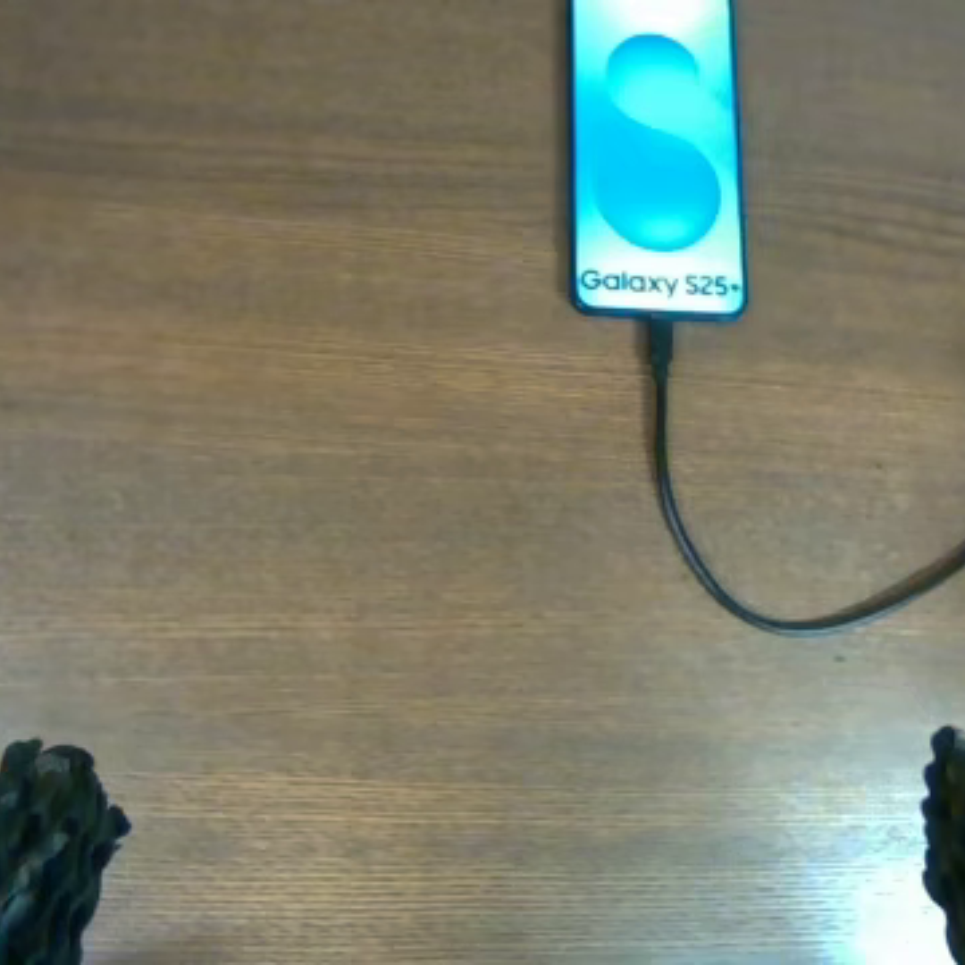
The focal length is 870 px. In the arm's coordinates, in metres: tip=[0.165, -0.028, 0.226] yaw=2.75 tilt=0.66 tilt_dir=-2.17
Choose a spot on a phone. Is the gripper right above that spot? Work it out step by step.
Phone: at (658, 138)
Going straight down, the gripper lands at: (421, 688)
Gap right in the image ≈ 0.093 m
Gap up in the image ≈ 0.232 m
Image right, in the arm's axes = (cos(yaw), sin(yaw)) = (cos(2.75), sin(2.75)) = (-0.924, 0.382)
Image up, in the arm's axes = (-sin(yaw), cos(yaw)) = (-0.382, -0.924)
Move = gap right × image right + gap up × image up = 0.093 × (-0.924, 0.382) + 0.232 × (-0.382, -0.924) = (-0.175, -0.179) m
Target = tip + move = (0.165, -0.028) + (-0.175, -0.179) = (-0.010, -0.207) m
Length of the move = √((-0.175)² + (-0.179)²) = 0.250 m
Lined up (within 0.02 m)? 0.250 ≥ 0.02, so no
